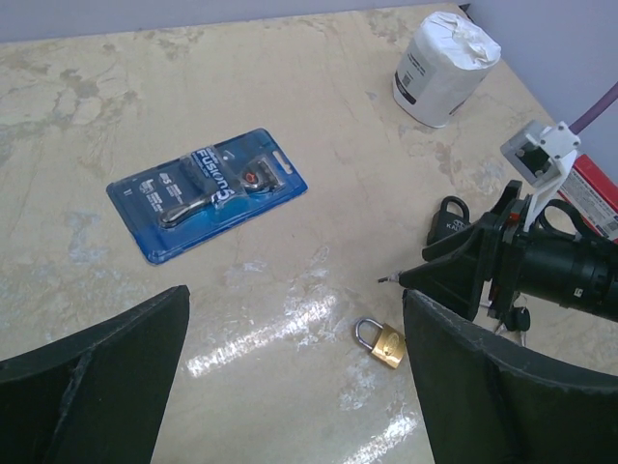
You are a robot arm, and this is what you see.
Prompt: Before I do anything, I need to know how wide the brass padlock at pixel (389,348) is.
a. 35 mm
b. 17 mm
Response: a

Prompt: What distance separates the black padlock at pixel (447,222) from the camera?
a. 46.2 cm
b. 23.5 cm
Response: a

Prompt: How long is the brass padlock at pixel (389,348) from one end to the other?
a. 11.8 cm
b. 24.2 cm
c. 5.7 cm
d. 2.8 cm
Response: c

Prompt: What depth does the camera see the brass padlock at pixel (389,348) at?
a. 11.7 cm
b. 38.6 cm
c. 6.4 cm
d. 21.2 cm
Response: b

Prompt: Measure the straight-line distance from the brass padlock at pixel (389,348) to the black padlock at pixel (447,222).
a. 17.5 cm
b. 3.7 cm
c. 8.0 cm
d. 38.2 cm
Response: a

